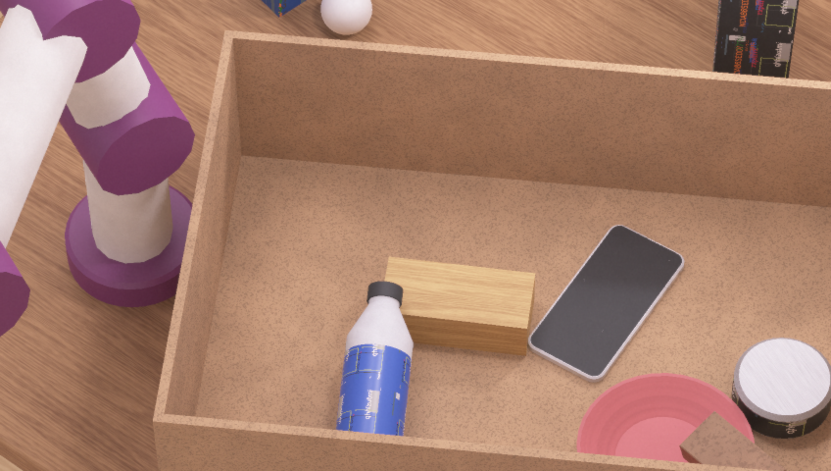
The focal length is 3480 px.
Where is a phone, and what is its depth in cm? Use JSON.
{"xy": [606, 303], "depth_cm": 301.1}
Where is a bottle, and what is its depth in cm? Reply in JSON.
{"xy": [376, 366], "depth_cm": 289.6}
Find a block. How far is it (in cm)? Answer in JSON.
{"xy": [464, 305], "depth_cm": 296.9}
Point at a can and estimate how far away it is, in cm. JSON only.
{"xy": [783, 388], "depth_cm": 292.7}
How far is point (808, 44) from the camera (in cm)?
319.1
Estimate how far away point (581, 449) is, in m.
2.908
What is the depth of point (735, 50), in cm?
304.5
